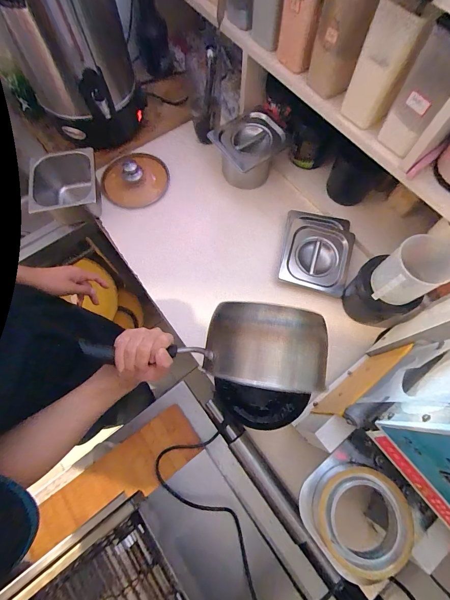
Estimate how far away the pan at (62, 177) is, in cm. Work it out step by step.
Edges: (28, 180), (96, 180)
Actual span ~ 18.1 cm
Span in the image = 96 - 28 = 68 px
Focal length ~ 290 px
Depth = focal length * actual span / span in the image = 290 * 18.1 / 68 = 77.2 cm
